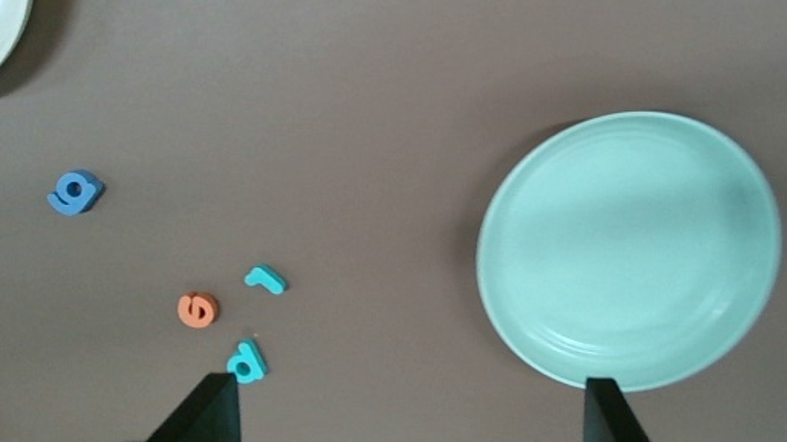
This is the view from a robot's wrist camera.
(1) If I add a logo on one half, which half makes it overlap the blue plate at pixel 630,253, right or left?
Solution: right
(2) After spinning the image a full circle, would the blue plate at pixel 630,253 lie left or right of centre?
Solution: right
